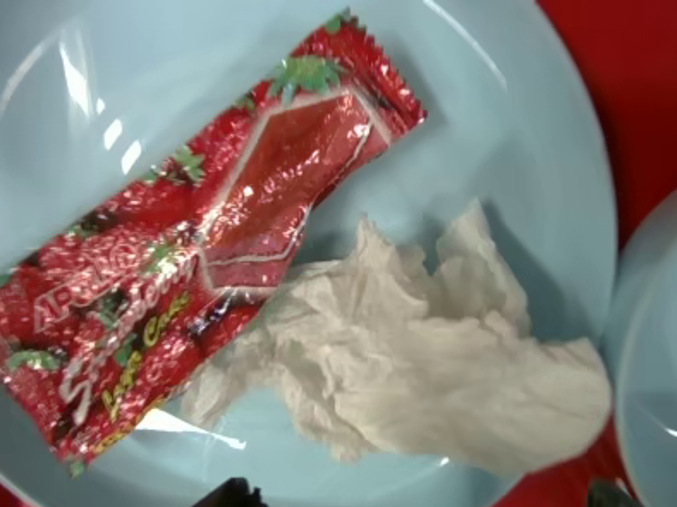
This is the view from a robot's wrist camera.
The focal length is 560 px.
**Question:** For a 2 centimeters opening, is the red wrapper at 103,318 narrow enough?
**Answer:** No.

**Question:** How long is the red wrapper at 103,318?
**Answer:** 13 centimeters.

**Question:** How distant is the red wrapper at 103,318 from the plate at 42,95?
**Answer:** 6 centimeters.

